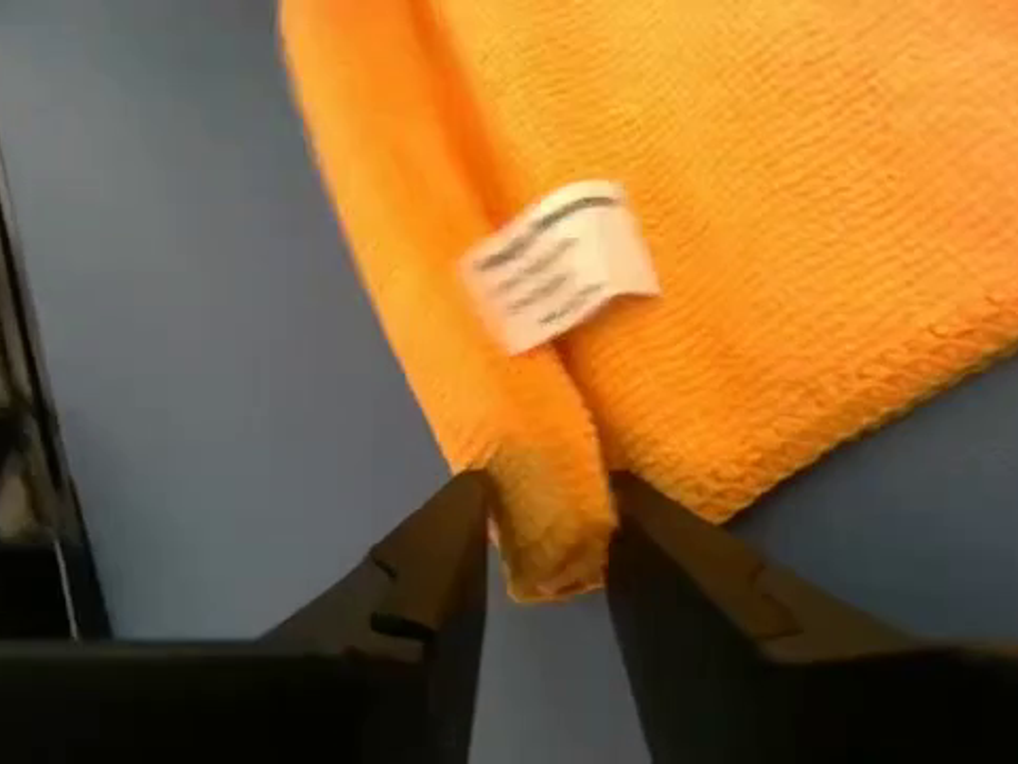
(1) Would a person carrying the white tag over to the towel at (813, 234) have to move it toward the right or the left side of the photo?
1: left 2: right
Solution: 2
(2) Is the white tag too wide to go between the gripper's fingers at their full opening of 4.7 cm?
1: Yes 2: No
Solution: 2
